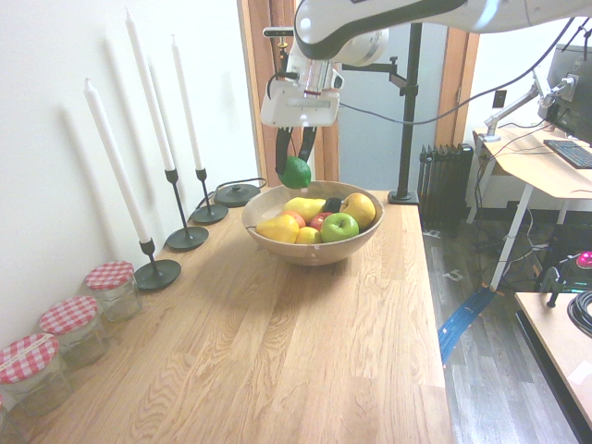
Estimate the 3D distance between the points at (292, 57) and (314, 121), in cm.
13.1
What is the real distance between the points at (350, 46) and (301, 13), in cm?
8.6
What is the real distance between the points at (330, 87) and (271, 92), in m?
0.131
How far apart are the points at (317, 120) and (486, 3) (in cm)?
36.7
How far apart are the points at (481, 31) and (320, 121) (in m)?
0.340
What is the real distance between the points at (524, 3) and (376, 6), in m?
0.174
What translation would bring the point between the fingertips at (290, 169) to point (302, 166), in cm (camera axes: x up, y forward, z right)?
0.8, 1.1, 2.6
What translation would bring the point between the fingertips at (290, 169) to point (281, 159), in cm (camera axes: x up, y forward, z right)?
1.5, -4.1, -1.8
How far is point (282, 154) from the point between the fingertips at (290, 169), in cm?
5.5
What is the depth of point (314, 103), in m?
0.726
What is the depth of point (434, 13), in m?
0.458
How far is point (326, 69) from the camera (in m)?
0.670
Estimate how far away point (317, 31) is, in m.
0.526
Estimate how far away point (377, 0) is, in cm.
47.9
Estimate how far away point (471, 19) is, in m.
0.463
